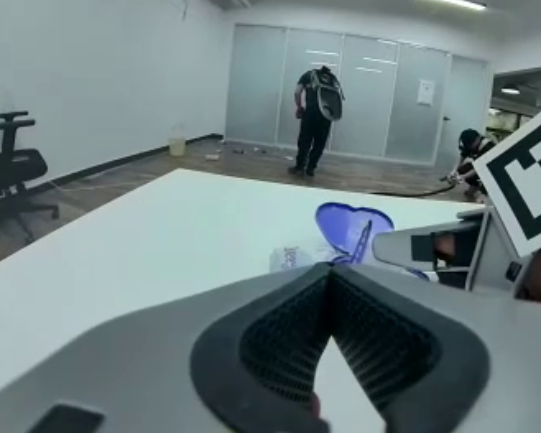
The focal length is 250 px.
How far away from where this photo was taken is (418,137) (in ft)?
12.832

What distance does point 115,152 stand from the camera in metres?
2.650

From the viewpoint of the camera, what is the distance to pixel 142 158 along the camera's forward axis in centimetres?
308.7

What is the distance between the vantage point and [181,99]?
347.5 centimetres

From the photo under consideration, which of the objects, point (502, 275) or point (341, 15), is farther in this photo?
point (341, 15)

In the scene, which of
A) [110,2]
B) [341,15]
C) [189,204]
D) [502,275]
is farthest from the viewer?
[341,15]

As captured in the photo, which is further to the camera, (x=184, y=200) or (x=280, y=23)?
(x=280, y=23)

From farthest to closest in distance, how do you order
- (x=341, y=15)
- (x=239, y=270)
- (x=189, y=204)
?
(x=341, y=15) → (x=189, y=204) → (x=239, y=270)

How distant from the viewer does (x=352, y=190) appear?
8.908 ft

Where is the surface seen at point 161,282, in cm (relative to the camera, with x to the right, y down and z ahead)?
(-11.1, 7.0, 26.2)

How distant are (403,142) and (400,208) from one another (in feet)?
14.393

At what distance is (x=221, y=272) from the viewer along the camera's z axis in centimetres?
28.4

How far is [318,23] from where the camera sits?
137.40 inches

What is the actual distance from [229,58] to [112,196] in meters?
3.491

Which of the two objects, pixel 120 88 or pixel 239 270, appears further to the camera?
pixel 120 88

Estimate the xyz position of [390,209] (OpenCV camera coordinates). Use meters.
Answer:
(0.224, -0.005, 0.438)

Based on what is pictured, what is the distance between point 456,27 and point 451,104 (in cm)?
154.9

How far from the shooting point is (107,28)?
191.1 centimetres

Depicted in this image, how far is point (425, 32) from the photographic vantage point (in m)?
3.052

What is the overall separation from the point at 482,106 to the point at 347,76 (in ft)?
9.213

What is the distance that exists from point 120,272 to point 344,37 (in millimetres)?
4747

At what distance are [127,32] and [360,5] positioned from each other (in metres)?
3.819

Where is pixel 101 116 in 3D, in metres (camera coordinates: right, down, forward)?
(-1.808, -0.915, 2.292)
